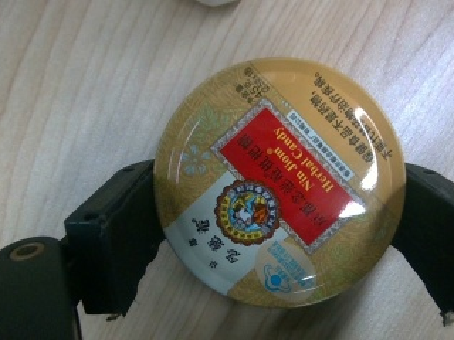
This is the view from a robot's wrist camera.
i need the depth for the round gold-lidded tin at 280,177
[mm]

Close to 76 mm.

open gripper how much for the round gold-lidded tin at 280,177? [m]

Something like 0.063 m.

